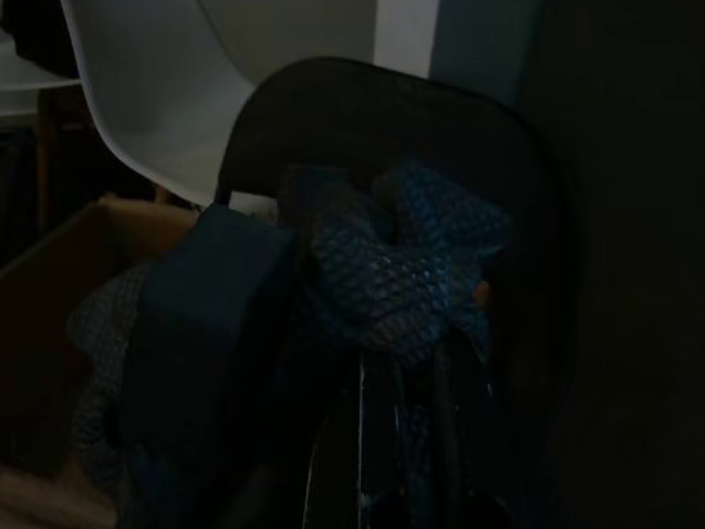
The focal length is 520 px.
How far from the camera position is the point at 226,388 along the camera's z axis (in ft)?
0.27

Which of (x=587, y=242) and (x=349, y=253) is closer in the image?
(x=349, y=253)

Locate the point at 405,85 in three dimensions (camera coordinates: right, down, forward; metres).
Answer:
(0.058, -0.196, 0.568)

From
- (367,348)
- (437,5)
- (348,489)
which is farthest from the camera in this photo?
(437,5)

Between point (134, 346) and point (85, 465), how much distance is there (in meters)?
0.04

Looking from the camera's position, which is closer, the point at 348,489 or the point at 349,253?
the point at 348,489

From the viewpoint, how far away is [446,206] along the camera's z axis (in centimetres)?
11.9

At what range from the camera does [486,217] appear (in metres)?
0.12

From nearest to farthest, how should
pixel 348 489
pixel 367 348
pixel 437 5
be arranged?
pixel 348 489 < pixel 367 348 < pixel 437 5

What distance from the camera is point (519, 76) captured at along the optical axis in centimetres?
60.7

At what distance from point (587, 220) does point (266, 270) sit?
522 millimetres

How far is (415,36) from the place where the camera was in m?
0.58

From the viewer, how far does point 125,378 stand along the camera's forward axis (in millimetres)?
85

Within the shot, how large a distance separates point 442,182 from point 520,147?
16.85 inches

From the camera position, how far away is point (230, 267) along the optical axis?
0.09 m

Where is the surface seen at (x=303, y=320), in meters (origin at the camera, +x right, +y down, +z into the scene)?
(-0.009, 0.010, 0.094)

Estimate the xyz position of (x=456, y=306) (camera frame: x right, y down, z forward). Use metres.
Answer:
(0.019, 0.008, 0.096)

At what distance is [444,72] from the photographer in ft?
1.87

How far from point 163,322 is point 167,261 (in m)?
0.01

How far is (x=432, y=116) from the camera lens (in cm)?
55.3

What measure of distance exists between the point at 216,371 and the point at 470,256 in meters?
0.06

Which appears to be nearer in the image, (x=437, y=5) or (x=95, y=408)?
(x=95, y=408)
